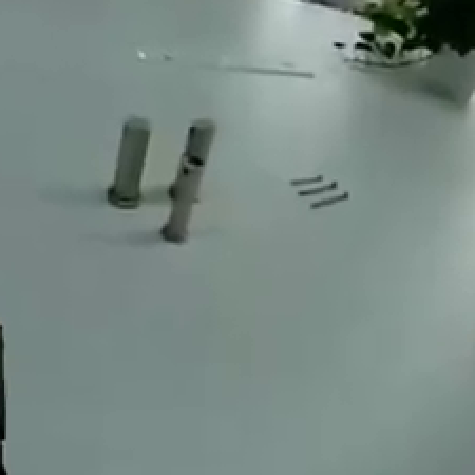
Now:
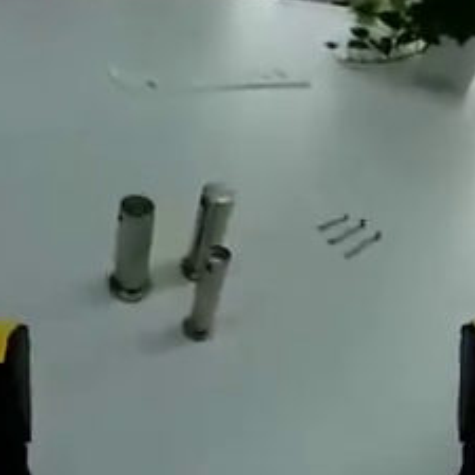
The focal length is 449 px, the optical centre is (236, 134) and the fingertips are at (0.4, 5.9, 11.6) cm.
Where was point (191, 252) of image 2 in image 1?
[177, 177]
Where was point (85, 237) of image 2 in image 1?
[91, 159]
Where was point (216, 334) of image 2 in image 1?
[189, 241]
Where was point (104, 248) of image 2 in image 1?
[106, 169]
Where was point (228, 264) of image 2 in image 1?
[201, 176]
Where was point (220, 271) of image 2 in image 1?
[194, 179]
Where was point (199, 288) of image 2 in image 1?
[176, 200]
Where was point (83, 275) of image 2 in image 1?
[83, 184]
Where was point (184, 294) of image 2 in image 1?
[166, 207]
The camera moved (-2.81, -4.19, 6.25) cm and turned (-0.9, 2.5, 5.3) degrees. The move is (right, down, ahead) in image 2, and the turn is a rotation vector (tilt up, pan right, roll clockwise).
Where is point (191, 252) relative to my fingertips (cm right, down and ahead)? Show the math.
In image 1: (177, 177)
Lens distortion: small
With the camera's turn undone = (177, 177) rotated by (0.9, -2.5, -5.3) degrees = (161, 176)
Parallax in y = 176 - 252 = -76 px
Pixels from centre = 176 - 134 = 42 px
Depth = (focal length * move down - pixels from centre * move ahead) / parallax = (449 * (-4.19) - 42 * 6.25) / (-76) = (-1881.31 - 262.5) / (-76) = -2143.81 / (-76) = 28.2 cm
Right of the camera ≈ -2.9 cm
Down from the camera ≈ 7.6 cm
From the fingertips = (right, down, depth) - fingertips = (-2.9, 7.6, 28.2) - (0.4, 5.9, 11.6) = (-3.3, 1.7, 16.6) cm
Is that point where the fingertips would close? no
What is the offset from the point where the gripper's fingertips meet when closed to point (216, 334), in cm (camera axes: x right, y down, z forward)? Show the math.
In image 1: (189, 241)
Lens distortion: too large to triangulate
Depth ≈ 24.4 cm
Right of the camera ≈ -1.2 cm
Down from the camera ≈ 11.7 cm
From the fingertips = (right, down, depth) - fingertips = (-1.2, 11.7, 24.4) - (0.4, 5.9, 11.6) = (-1.6, 5.8, 12.8) cm
Is that point where the fingertips would close? no
